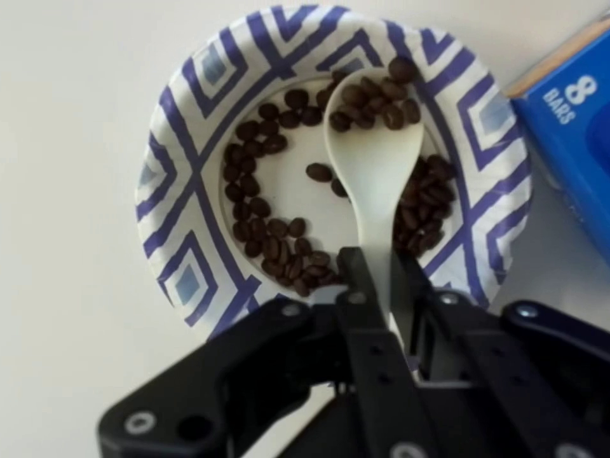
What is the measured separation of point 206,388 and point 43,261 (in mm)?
193

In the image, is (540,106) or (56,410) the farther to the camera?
(56,410)

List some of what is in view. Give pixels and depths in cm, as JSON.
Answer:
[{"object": "box", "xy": [597, 172], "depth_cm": 16.2}, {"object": "spoon", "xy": [378, 159], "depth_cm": 17.5}, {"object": "beans", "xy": [426, 206], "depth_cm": 20.0}]

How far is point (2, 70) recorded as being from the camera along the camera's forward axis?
219mm

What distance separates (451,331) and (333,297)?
3.7 centimetres

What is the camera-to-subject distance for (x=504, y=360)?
95 mm

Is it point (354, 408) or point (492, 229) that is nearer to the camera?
point (354, 408)

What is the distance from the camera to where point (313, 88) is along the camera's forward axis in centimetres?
19.2

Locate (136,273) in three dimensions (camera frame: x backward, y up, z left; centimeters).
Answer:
(-23.9, -2.3, 8.8)

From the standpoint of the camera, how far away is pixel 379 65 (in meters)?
0.17

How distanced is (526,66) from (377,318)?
0.447ft

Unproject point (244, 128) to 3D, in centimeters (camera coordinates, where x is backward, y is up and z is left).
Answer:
(-19.8, 4.3, 2.6)

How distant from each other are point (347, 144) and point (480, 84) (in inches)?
1.97

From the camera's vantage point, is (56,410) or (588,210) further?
(56,410)

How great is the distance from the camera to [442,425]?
8.6 cm

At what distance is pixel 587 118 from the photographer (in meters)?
0.16

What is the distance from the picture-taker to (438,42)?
0.526 ft

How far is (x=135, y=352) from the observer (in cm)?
25.0
